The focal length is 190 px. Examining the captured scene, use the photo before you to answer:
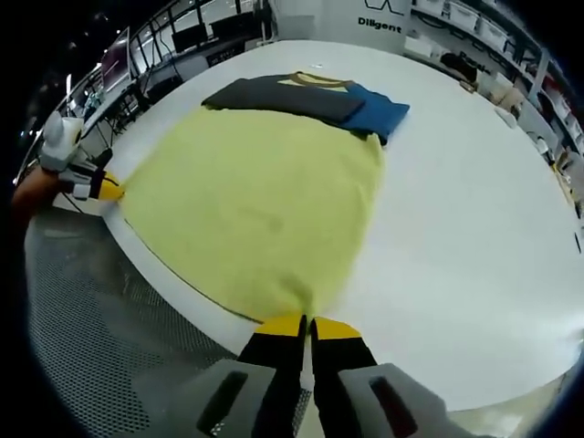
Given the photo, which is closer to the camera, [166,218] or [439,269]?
[439,269]

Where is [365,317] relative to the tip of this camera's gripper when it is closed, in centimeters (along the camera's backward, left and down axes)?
(-0.5, -3.7, 1.3)

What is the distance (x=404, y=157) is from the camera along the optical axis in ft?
0.679

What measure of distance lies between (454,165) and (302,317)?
280mm

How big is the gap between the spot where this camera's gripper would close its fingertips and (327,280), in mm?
22

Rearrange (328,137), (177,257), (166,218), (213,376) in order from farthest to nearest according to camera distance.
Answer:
(328,137)
(166,218)
(177,257)
(213,376)

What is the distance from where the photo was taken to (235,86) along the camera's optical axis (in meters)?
0.321

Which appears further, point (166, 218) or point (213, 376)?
point (166, 218)

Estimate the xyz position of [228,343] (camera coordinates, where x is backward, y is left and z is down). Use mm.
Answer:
(-126, 60, 92)

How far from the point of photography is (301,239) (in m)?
0.160

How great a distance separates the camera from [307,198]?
18.0 centimetres

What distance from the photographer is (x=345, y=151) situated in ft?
0.684

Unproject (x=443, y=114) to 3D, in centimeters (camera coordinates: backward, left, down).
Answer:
(-27.7, -30.2, -24.7)

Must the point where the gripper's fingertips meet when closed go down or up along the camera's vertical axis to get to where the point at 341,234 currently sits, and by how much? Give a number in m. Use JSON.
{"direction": "up", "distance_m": 0.050}

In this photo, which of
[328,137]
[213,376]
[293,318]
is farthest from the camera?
[328,137]

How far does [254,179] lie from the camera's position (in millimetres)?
195

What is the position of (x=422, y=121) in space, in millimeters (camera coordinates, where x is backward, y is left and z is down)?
(-252, -209, -188)

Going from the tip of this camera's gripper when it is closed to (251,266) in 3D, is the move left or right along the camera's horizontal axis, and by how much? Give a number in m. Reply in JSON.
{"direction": "left", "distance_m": 0.054}

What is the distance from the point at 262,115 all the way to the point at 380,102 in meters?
0.199

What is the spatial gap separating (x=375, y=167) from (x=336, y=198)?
61mm

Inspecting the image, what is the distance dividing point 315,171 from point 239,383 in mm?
190

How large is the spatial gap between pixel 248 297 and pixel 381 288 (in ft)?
0.349

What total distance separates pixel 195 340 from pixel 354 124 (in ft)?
0.984

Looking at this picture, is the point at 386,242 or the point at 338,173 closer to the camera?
the point at 386,242

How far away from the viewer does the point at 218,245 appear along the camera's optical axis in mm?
163

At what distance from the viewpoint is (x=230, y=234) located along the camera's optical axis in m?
0.168

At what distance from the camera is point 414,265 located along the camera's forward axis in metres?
0.148
